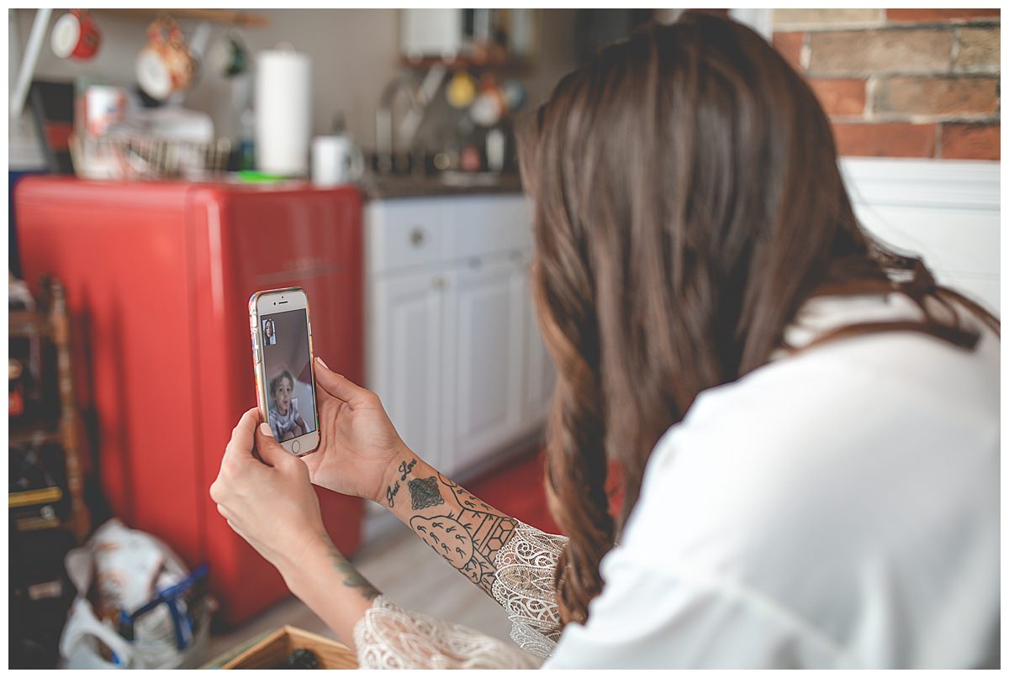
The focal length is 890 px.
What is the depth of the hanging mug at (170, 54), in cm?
188.4
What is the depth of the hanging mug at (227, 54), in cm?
205.5
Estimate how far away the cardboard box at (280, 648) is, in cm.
106.8
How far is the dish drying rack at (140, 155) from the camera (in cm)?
177.1
